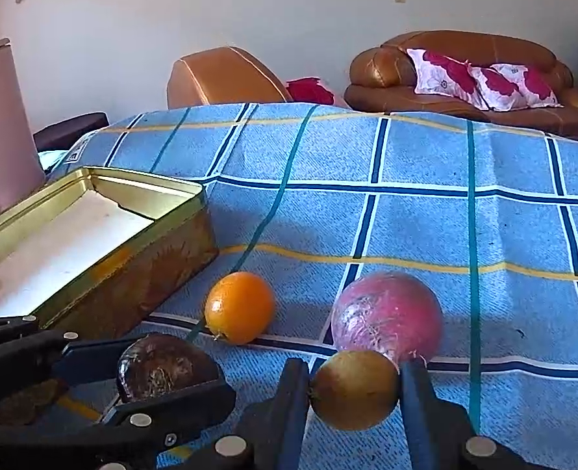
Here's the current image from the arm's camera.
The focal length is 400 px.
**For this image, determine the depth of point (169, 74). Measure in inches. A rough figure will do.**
Point (169, 74) has a depth from the camera of 89 in.

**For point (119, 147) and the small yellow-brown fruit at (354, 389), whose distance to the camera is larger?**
Of point (119, 147) and the small yellow-brown fruit at (354, 389), the camera is farther from point (119, 147).

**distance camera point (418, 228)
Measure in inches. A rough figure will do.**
Looking through the camera, point (418, 228) is about 11 in away.

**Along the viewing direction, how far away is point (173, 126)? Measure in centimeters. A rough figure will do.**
The z-distance from the camera to point (173, 126) is 43 cm.

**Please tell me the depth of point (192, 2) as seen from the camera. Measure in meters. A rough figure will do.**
Measured from the camera, point (192, 2) is 2.08 m away.

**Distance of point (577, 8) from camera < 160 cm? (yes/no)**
no

